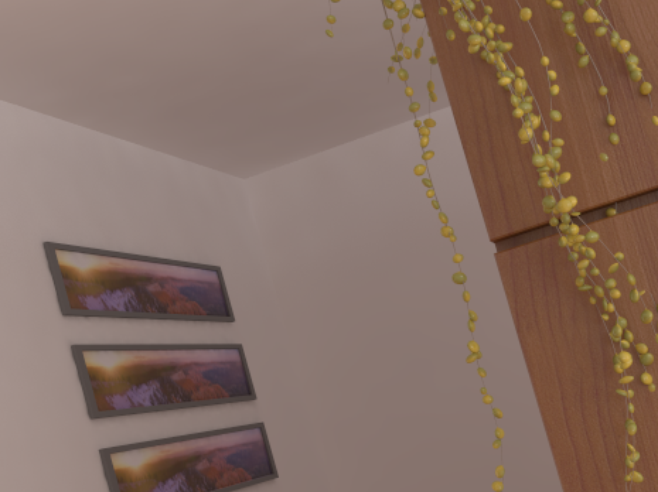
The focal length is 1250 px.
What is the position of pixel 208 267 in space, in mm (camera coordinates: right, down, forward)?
(-507, 96, 5358)

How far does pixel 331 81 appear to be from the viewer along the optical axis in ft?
16.4

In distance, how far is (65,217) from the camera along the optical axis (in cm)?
436

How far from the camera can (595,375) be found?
3.12 ft

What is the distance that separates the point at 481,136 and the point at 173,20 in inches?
121

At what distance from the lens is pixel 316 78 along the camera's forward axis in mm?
4911

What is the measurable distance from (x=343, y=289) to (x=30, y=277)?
2.21 m

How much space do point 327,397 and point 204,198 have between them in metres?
1.13

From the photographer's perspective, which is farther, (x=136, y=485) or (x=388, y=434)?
(x=388, y=434)

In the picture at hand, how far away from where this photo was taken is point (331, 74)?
193 inches

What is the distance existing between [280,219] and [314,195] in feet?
0.67

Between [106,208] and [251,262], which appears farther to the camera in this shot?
[251,262]

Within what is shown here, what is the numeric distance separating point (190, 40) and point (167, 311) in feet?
3.82

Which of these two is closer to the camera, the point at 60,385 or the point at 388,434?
the point at 60,385

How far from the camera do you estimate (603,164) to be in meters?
0.96

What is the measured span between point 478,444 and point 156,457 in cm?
187

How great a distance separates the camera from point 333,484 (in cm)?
592

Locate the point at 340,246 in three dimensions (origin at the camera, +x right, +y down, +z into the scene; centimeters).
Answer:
(6, 1, 600)

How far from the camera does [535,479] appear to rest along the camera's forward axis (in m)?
5.62

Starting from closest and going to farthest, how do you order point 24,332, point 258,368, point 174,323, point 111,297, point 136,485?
point 24,332 < point 136,485 < point 111,297 < point 174,323 < point 258,368

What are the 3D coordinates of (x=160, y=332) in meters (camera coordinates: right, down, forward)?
(-0.63, 0.33, 4.76)

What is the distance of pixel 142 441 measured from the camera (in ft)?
14.2

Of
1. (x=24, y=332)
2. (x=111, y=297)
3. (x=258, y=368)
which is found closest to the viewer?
(x=24, y=332)
